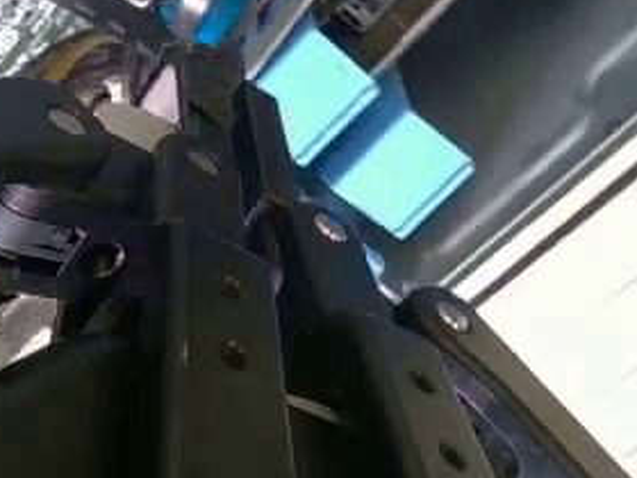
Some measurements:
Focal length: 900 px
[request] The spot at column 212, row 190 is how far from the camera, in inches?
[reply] About 4.4 inches.
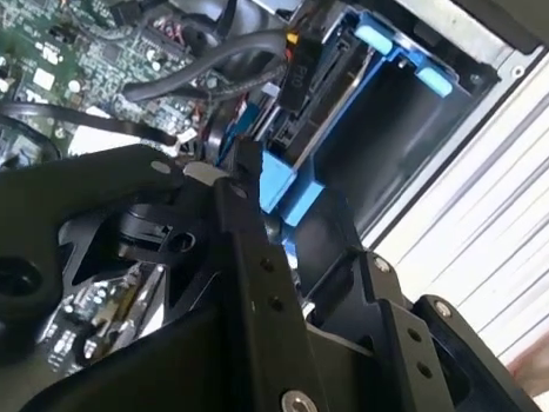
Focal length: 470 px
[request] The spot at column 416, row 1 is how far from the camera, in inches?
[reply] About 6.8 inches.
